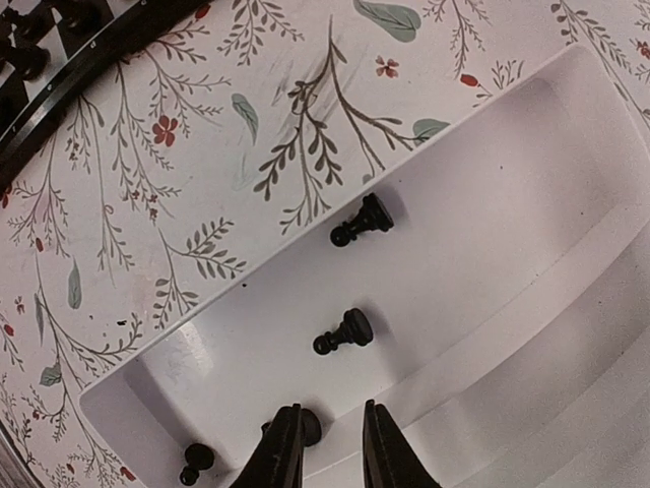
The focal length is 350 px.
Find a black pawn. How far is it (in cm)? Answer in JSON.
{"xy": [373, 218], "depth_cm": 13.4}
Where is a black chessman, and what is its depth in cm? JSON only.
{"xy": [79, 15], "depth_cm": 11.4}
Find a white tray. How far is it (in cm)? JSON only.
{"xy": [515, 207], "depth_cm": 13.6}
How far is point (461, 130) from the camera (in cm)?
13.6
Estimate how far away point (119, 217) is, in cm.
14.3
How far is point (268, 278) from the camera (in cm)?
14.2
